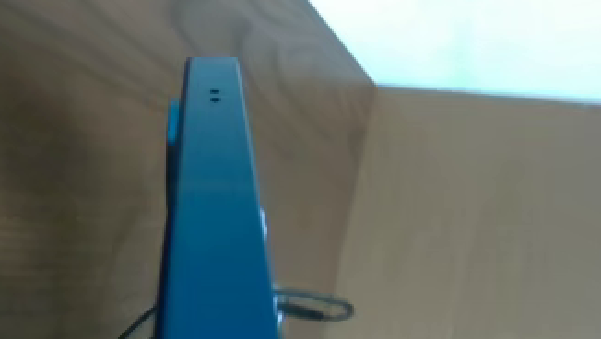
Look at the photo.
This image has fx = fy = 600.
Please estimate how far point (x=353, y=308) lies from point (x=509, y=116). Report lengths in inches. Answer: 13.1
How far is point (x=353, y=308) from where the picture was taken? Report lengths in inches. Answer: 34.2
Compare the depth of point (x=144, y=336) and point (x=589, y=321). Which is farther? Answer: point (x=589, y=321)
